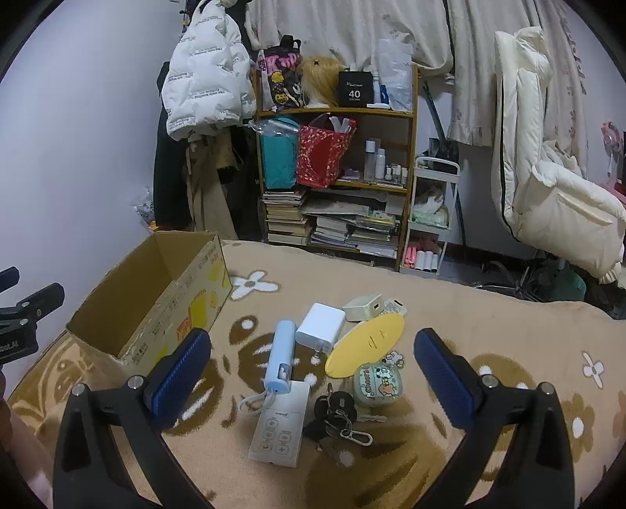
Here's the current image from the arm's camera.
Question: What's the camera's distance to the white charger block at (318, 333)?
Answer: About 31.0cm.

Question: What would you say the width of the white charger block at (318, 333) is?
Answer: About 5.3cm.

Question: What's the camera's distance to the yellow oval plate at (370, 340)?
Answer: About 29.7cm.

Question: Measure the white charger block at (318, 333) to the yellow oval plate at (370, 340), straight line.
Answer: About 7.0cm.

